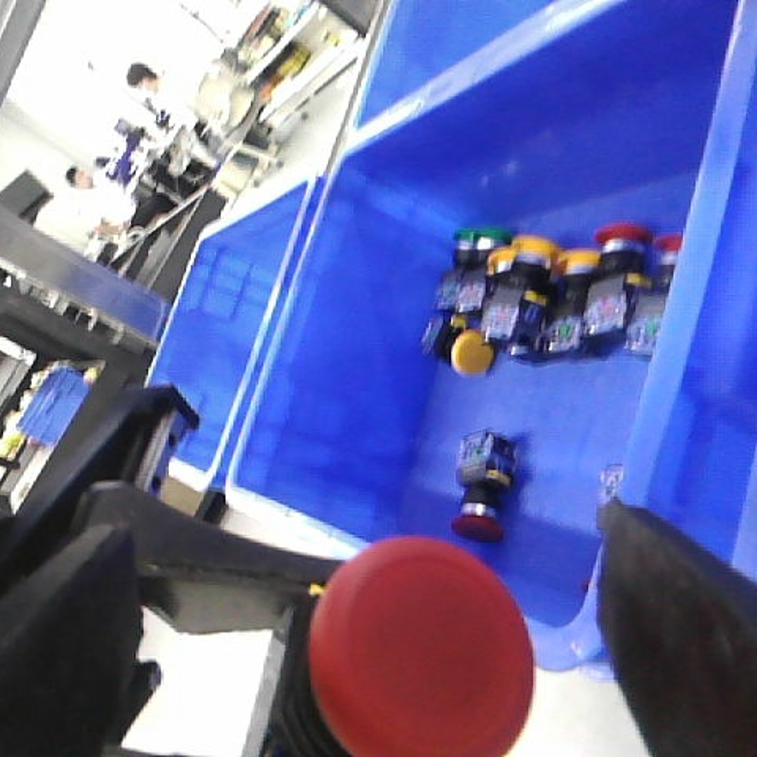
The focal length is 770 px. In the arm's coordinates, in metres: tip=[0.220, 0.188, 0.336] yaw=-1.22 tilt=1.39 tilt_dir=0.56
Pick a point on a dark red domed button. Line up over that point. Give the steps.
Dark red domed button: at (418, 639)
Where the gripper would land: (456, 620)
Error right in the picture ~ -0.005 m
Error up in the picture ~ -0.002 m
Picture right, in the arm's axes = (cos(yaw), sin(yaw)) = (cos(-1.22), sin(-1.22)) = (0.344, -0.939)
Picture up, in the arm's axes = (-sin(yaw), cos(yaw)) = (0.939, 0.344)
Move = error right * picture right + error up * picture up = -0.005 * (0.344, -0.939) + (-0.002) * (0.939, 0.344) = (-0.004, 0.004) m
New position = tip + move = (0.220, 0.188) + (-0.004, 0.004) = (0.216, 0.192) m
Length of the move = sqrt((-0.004)**2 + 0.004**2) = 0.006 m
Already lined up (within 0.02 m)? 0.006 < 0.02, so yes
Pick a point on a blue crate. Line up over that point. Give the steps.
Blue crate: at (607, 111)
Where the gripper would land: (456, 620)
Error right in the picture ~ 0.047 m
Error up in the picture ~ 0.413 m
Picture right, in the arm's axes = (cos(yaw), sin(yaw)) = (cos(-1.22), sin(-1.22)) = (0.344, -0.939)
Picture up, in the arm's axes = (-sin(yaw), cos(yaw)) = (0.939, 0.344)
Move = error right * picture right + error up * picture up = 0.047 * (0.344, -0.939) + 0.413 * (0.939, 0.344) = (0.404, 0.098) m
New position = tip + move = (0.220, 0.188) + (0.404, 0.098) = (0.624, 0.286) m
Length of the move = sqrt(0.404**2 + 0.098**2) = 0.416 m
Already lined up (within 0.02 m)? 0.416 >= 0.02, so no
